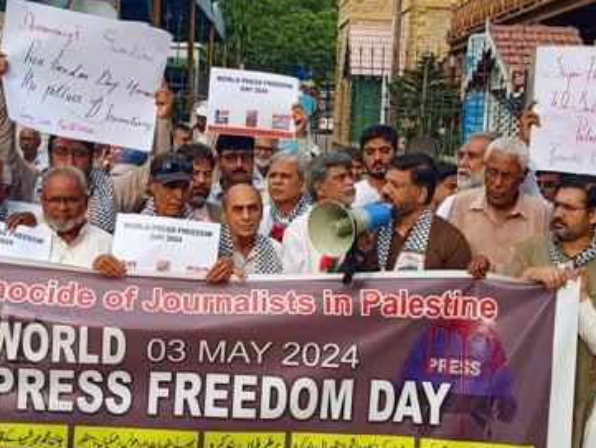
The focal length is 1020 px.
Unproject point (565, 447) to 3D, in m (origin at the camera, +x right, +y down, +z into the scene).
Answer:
(1.17, 0.98, 4.45)

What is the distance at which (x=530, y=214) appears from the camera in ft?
17.6

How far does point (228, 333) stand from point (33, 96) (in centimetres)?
181

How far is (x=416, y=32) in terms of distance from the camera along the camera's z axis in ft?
109

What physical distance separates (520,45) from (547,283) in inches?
468

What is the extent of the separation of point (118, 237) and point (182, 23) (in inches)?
790

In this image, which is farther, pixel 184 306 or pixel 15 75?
pixel 15 75

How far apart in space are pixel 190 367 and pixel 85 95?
1.74m

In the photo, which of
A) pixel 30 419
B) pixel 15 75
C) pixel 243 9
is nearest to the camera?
pixel 30 419

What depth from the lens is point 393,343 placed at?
4.43 metres

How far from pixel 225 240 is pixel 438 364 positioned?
1134 millimetres

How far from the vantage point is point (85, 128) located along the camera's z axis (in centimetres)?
535

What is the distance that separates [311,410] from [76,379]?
1021mm

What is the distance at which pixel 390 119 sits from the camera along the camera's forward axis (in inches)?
892

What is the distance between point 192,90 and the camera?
17851 mm

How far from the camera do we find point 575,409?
459 centimetres

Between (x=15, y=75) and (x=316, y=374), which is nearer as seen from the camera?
(x=316, y=374)

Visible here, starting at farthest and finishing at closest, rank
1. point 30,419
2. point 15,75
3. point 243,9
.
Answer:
point 243,9
point 15,75
point 30,419

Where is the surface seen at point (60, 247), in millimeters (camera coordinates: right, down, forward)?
(-1097, 107, 4678)

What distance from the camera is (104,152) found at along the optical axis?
7.53 metres

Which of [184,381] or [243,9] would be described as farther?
[243,9]

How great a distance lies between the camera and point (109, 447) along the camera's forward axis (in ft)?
14.3

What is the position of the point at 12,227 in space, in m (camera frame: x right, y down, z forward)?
(-1.30, 0.01, 4.61)
